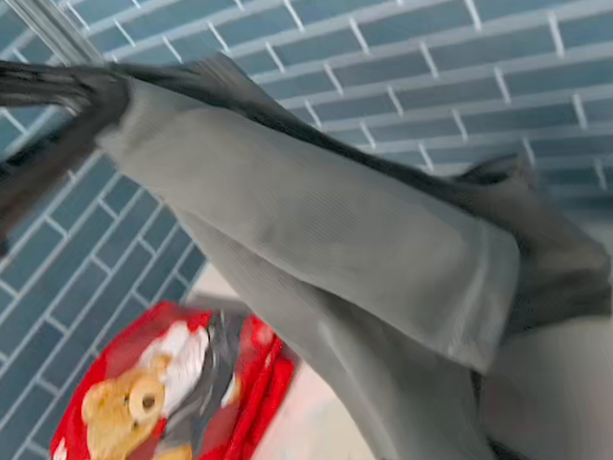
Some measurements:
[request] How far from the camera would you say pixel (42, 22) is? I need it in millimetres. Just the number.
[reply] 738
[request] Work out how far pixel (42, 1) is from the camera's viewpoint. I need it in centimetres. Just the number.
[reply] 73.4
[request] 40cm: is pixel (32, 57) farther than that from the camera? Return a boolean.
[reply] true
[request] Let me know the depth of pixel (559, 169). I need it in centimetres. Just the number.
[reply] 56.9
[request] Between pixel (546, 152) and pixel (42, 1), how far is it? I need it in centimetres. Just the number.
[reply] 65.9
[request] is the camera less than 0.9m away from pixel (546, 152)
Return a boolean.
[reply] true
